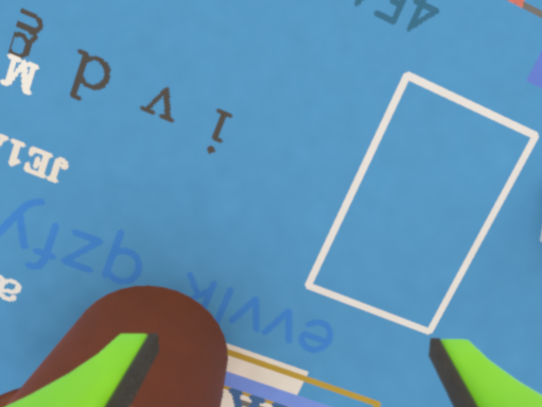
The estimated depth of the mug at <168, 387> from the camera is 6.5 in.
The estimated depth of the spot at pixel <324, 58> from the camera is 7.6 in.
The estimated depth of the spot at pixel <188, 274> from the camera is 8.8 in.
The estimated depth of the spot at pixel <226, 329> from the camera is 9.1 in.
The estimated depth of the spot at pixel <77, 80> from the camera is 7.7 in.
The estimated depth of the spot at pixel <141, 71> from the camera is 7.7 in.
